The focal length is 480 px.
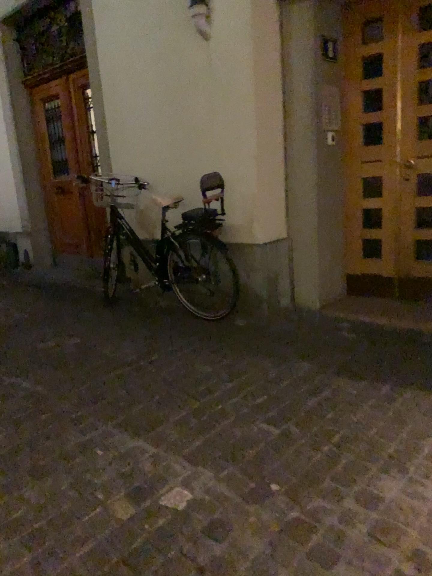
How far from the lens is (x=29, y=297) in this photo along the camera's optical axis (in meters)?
4.59

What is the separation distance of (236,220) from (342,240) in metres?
0.89

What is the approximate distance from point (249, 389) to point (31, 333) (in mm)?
1898

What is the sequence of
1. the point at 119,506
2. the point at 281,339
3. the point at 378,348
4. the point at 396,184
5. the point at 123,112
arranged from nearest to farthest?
1. the point at 119,506
2. the point at 378,348
3. the point at 281,339
4. the point at 396,184
5. the point at 123,112

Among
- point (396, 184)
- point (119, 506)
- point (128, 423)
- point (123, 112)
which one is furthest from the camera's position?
point (123, 112)

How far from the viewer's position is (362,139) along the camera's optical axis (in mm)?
3506

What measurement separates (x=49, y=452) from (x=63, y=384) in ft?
2.16

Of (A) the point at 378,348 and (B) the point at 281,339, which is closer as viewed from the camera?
(A) the point at 378,348

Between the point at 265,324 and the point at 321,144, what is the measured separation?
4.41 feet

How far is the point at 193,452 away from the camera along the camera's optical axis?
2.01 metres

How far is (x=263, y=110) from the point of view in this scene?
126 inches

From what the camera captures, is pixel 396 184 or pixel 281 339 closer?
pixel 281 339

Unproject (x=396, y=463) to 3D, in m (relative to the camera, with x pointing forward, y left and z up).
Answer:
(1.88, -0.71, -0.72)

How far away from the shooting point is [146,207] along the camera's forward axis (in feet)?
12.3

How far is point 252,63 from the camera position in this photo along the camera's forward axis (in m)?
3.11

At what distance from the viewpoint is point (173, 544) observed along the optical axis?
1552 mm

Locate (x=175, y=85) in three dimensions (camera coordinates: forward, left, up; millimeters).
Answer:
(3600, 299, 1484)

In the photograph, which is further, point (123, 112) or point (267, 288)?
point (123, 112)

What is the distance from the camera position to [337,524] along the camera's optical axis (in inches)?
62.4

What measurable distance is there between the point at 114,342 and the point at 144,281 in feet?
4.12

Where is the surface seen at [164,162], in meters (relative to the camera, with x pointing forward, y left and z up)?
(3.85, 0.41, 0.97)

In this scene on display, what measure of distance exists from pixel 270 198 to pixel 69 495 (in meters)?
2.27

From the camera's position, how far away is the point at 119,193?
13.5 feet
